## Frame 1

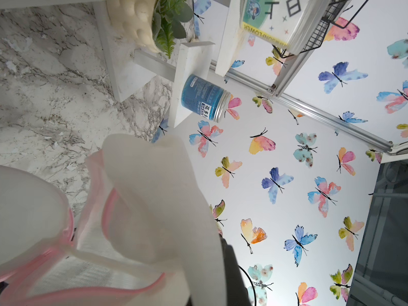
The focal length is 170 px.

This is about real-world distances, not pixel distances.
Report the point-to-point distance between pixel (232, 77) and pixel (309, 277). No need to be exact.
Roughly 82 cm
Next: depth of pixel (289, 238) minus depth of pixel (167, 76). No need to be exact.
Roughly 27 cm
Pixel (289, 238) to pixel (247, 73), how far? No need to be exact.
Roughly 67 cm
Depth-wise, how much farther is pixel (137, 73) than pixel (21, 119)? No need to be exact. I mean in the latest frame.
Roughly 16 cm
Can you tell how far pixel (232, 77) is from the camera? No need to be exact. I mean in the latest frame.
Roughly 76 cm
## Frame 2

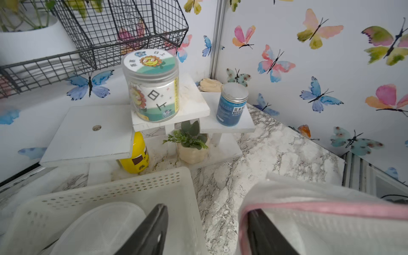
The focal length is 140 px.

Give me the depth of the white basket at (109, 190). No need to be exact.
Roughly 33 cm
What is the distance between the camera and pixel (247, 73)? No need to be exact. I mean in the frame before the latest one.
Roughly 74 cm
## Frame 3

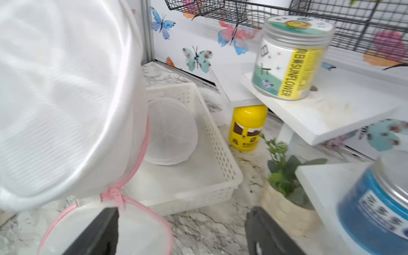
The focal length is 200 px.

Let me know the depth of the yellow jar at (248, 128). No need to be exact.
Roughly 45 cm
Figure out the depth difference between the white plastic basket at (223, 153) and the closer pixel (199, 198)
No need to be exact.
Roughly 7 cm
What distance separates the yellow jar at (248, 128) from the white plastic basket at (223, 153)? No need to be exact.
Roughly 8 cm
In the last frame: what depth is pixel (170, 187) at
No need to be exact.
Roughly 43 cm
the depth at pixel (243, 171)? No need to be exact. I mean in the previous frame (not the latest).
Roughly 47 cm
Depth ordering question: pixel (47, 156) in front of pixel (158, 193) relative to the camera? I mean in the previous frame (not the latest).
Yes
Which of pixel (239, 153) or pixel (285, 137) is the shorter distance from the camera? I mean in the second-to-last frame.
Pixel (239, 153)
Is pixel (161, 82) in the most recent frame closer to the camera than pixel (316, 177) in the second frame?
No
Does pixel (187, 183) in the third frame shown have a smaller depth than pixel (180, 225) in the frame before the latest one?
No
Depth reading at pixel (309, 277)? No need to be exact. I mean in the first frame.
Roughly 63 cm
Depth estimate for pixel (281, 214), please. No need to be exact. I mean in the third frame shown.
Roughly 36 cm
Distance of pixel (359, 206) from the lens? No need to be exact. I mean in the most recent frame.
Roughly 23 cm
